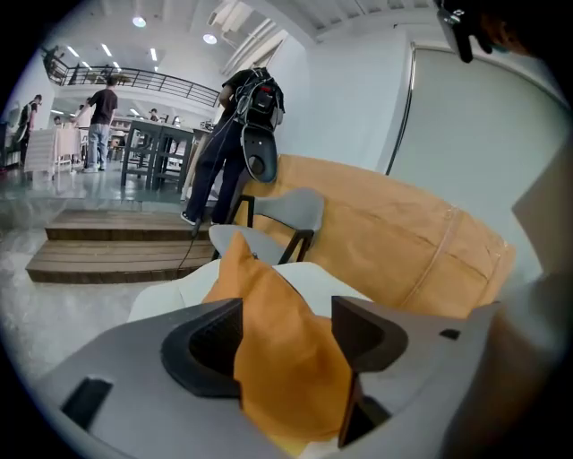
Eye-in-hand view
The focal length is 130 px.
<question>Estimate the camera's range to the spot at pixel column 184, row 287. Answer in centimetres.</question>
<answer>around 30.2 centimetres</answer>
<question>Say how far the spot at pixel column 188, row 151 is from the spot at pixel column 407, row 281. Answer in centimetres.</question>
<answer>around 224.7 centimetres</answer>
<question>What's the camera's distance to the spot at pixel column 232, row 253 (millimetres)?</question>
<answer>around 241 millimetres</answer>
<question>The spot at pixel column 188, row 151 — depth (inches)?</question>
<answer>around 49.5 inches</answer>
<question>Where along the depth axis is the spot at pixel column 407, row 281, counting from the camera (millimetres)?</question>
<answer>around 494 millimetres</answer>
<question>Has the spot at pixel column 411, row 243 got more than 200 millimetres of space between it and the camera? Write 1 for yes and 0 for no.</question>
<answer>1</answer>
